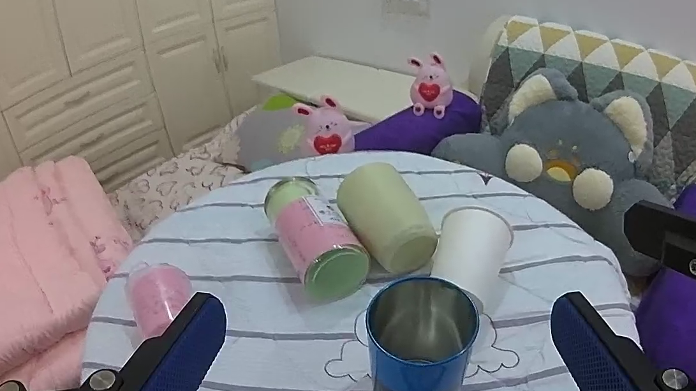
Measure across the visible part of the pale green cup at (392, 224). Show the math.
Real span ~ 12.1 cm
Edges: (353, 170), (422, 265)
Span in the image = sqrt((422 - 353)**2 + (265 - 170)**2) = 117 px
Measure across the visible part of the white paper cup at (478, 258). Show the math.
Real span ~ 6.1 cm
Edges: (438, 242), (501, 267)
Span in the image = sqrt((501 - 438)**2 + (267 - 242)**2) = 68 px
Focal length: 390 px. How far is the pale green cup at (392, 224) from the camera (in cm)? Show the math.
Distance = focal length * real span / span in the image = 390 * 12.1 / 117 = 40.3 cm
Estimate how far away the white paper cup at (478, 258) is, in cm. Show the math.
Distance = focal length * real span / span in the image = 390 * 6.1 / 68 = 35.0 cm
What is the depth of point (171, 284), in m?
0.31
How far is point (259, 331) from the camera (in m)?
0.33
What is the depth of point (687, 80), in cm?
74.9
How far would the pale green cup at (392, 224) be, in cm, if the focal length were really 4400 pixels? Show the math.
Distance = focal length * real span / span in the image = 4400 * 12.1 / 117 = 455.0 cm
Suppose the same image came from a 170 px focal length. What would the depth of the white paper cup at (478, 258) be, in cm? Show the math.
Distance = focal length * real span / span in the image = 170 * 6.1 / 68 = 15.2 cm
